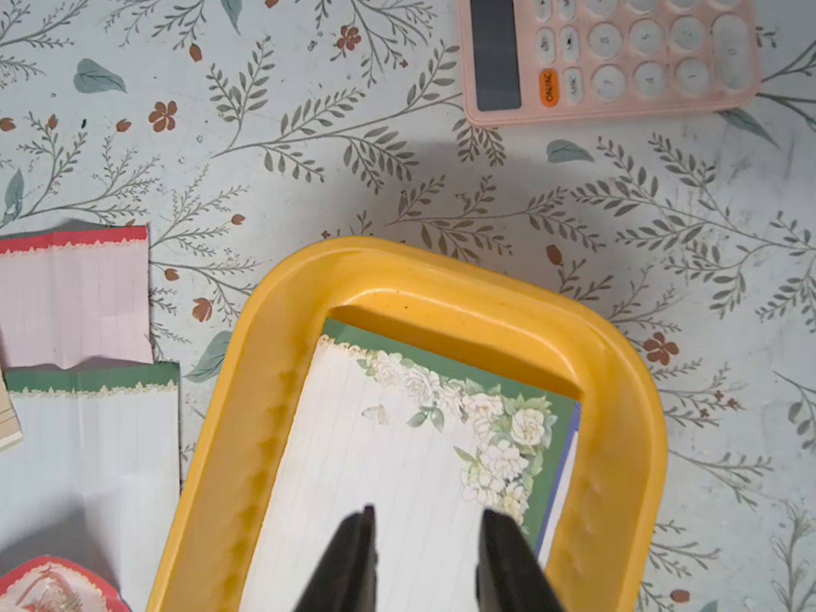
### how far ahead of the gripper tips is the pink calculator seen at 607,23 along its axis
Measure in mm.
207 mm

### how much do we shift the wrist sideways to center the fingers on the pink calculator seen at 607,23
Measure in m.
Right: 0.080 m

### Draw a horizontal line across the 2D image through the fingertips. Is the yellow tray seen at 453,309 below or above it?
Above

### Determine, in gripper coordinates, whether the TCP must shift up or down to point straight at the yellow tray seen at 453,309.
Down

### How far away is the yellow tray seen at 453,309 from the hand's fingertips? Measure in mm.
155 mm

